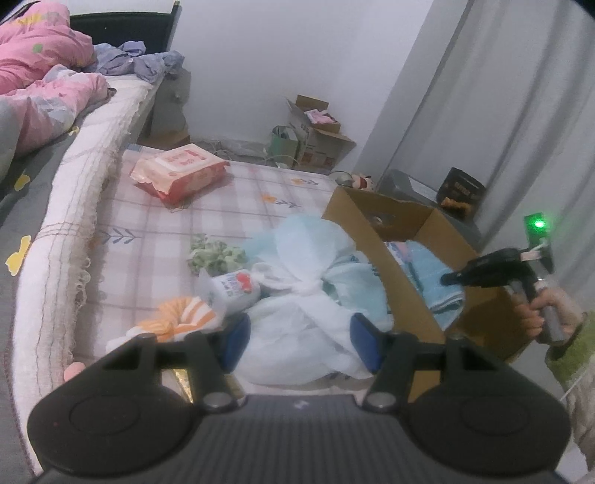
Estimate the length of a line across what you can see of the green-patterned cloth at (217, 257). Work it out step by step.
Real span ≈ 8.2 cm
Edge pixels: (189, 251), (246, 264)
Apparent span = sqrt((246 - 189)^2 + (264 - 251)^2) = 58 px
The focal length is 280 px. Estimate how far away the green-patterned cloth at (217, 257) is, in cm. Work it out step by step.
Depth = focal length * real span / apparent span = 280 * 8.2 / 58 = 39.6 cm
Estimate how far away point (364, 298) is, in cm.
30.9
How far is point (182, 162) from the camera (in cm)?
47.9
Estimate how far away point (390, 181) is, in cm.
133.5
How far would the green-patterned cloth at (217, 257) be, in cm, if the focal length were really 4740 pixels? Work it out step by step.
Depth = focal length * real span / apparent span = 4740 * 8.2 / 58 = 670.1 cm
